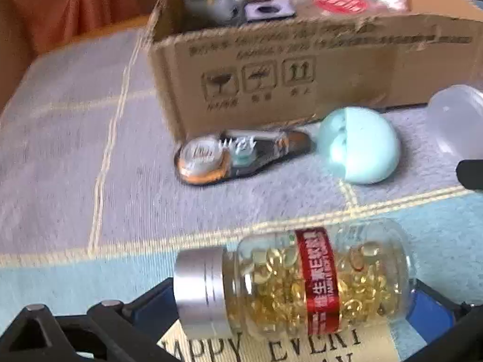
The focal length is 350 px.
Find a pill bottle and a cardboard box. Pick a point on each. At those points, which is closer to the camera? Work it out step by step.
Pill bottle: pixel (313, 281), depth ≈ 12.0 cm
Cardboard box: pixel (279, 72), depth ≈ 20.1 cm
Depths: 12.0 < 20.1
Closer: pill bottle
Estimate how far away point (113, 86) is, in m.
0.273
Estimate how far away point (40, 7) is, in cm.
46.0
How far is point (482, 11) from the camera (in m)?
0.220
